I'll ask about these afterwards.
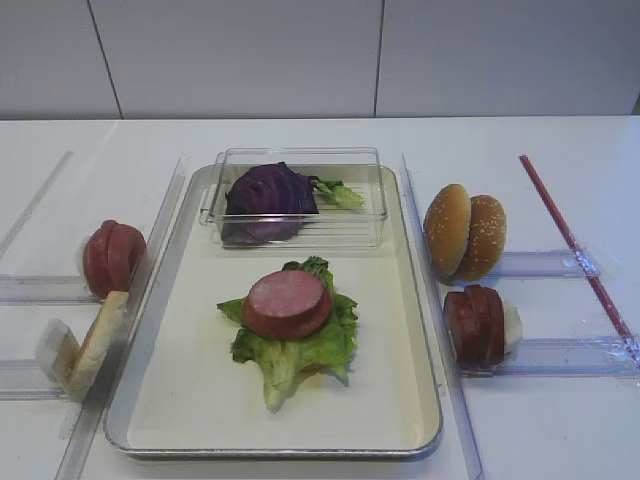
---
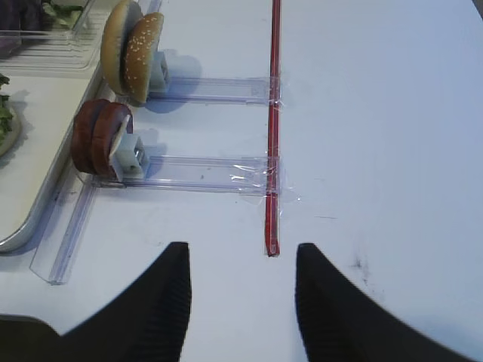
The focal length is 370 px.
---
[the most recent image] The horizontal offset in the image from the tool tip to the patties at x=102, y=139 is 11.1cm to the left.
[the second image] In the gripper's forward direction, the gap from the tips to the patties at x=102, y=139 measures 18.5cm.
